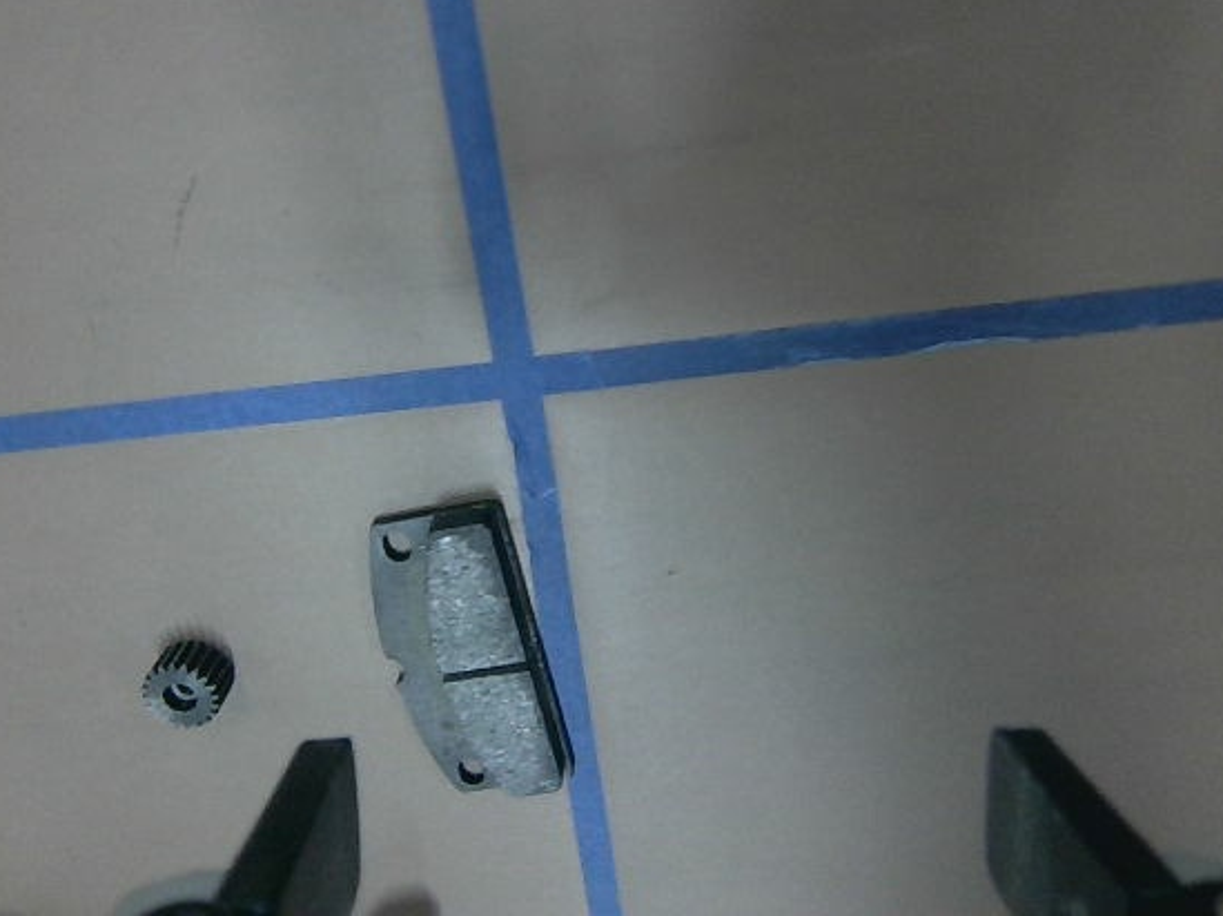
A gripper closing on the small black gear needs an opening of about 2.1 cm.
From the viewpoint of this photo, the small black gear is 27.9 cm away.
